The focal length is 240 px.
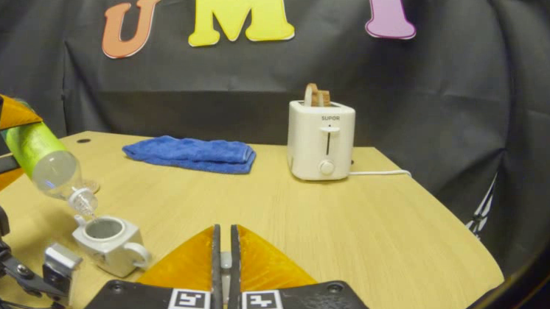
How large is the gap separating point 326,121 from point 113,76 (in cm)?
84.0

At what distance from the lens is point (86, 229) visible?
17.2cm

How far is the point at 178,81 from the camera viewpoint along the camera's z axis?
0.693 m

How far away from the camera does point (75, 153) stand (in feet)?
1.704

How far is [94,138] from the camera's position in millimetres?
689

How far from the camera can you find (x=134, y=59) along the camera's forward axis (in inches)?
27.22

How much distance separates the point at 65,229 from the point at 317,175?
1.517 ft

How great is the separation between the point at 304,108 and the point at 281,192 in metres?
0.191

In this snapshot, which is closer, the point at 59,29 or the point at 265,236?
the point at 265,236

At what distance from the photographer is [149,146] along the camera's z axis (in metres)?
0.590

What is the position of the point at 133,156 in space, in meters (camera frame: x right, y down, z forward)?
(-0.366, 0.015, 0.535)

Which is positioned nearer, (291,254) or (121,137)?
(291,254)

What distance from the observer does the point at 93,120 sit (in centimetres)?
80.9

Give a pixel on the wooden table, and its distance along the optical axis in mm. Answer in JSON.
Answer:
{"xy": [345, 222], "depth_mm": 335}

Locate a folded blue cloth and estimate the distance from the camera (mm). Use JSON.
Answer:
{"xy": [191, 154], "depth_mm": 551}

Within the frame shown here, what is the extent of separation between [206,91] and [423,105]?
2.222ft

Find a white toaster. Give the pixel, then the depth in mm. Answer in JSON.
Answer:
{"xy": [321, 141], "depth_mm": 449}

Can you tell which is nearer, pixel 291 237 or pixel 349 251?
pixel 349 251

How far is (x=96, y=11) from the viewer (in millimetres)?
649

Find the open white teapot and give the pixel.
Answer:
(110, 235)

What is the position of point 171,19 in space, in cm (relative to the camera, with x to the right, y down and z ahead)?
(-35.1, -54.1, 63.7)
